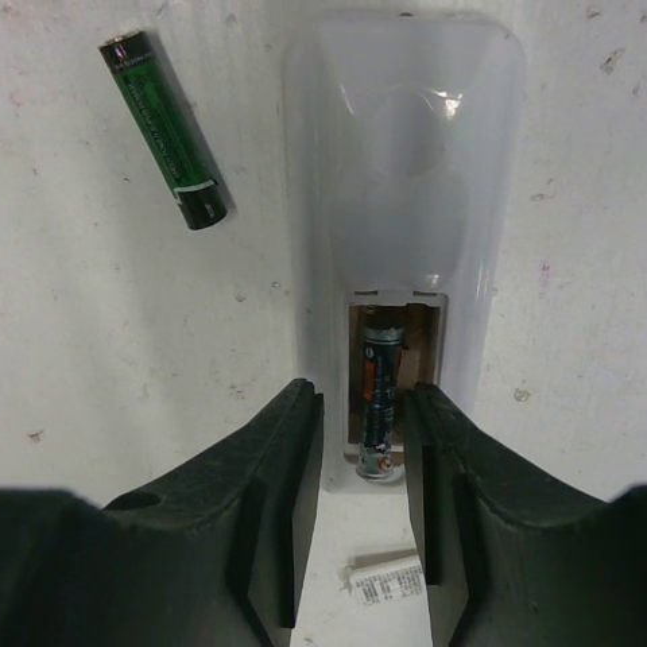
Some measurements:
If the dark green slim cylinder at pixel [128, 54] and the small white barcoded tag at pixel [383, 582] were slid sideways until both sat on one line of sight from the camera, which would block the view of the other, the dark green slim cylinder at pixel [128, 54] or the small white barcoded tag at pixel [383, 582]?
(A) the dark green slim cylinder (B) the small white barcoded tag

A

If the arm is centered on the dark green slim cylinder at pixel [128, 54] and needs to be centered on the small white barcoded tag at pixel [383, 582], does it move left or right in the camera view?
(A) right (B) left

A

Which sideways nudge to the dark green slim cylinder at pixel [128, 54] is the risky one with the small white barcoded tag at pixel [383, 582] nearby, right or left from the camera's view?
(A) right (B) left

A

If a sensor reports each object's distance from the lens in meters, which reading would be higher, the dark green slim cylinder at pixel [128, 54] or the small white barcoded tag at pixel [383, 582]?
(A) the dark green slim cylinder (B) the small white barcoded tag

B

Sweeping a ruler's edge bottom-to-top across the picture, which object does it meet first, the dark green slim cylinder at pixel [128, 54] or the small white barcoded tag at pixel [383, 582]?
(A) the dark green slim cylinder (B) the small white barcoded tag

B

